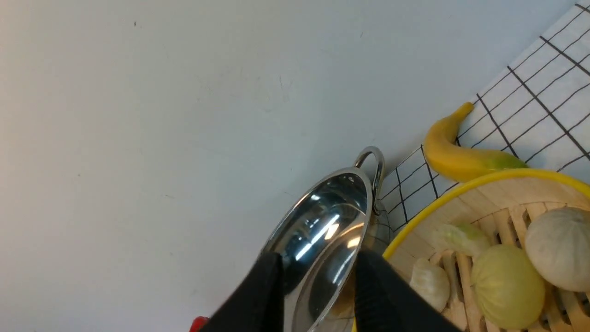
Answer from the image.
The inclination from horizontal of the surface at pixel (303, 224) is 66°.
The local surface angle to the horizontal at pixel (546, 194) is 90°.
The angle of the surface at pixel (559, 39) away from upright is 90°.
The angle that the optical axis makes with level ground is 15°.
